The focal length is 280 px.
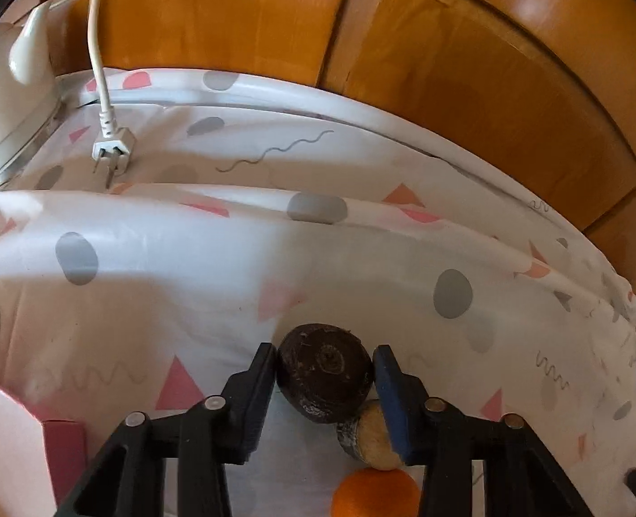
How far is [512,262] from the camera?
0.155m

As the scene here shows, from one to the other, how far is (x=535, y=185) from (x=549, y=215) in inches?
1.66

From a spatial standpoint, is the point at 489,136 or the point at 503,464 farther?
the point at 489,136

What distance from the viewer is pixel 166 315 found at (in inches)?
4.67

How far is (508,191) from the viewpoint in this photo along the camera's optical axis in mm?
225

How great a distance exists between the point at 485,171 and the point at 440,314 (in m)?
0.160

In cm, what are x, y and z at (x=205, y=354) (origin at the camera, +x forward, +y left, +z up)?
(11.6, 5.3, -4.4)

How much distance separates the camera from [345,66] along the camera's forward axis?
0.629 feet

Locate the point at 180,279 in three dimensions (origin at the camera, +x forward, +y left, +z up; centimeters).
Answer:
(12.6, 6.9, -1.0)

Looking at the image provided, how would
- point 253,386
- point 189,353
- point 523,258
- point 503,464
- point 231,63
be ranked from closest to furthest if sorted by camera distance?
point 503,464 < point 253,386 < point 189,353 < point 523,258 < point 231,63

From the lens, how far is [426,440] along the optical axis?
0.060m

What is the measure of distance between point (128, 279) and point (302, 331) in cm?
9.4

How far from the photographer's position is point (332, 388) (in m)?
0.101

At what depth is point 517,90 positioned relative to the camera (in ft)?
0.523

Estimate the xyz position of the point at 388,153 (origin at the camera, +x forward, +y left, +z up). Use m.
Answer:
(0.198, -0.054, 0.082)

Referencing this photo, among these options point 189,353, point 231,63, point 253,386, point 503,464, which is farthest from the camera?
point 231,63

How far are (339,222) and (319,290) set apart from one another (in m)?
0.037

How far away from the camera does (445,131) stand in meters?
0.218

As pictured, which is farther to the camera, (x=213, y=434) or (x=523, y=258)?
(x=523, y=258)

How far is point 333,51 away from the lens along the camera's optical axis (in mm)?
182

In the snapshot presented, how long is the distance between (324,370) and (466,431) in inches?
2.42

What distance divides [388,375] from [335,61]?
23.2cm

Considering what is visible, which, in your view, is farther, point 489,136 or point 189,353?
point 489,136
